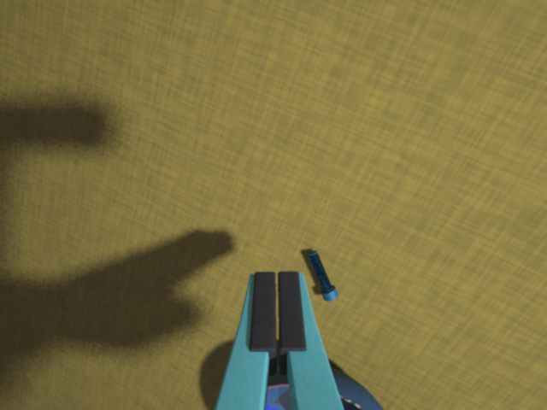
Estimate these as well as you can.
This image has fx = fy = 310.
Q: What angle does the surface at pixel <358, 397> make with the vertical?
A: 6°.
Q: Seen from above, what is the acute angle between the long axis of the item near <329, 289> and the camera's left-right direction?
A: 66°.
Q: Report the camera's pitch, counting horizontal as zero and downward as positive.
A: 69°.
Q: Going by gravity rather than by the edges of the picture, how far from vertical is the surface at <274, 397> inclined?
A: 52°.
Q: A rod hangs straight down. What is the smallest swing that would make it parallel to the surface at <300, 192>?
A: 90°.
